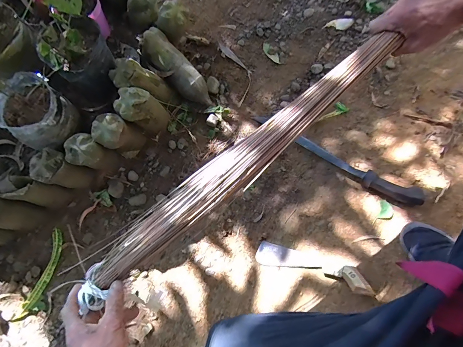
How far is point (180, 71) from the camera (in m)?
0.885
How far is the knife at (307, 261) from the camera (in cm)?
73.1
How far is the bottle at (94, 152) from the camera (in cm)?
83.6
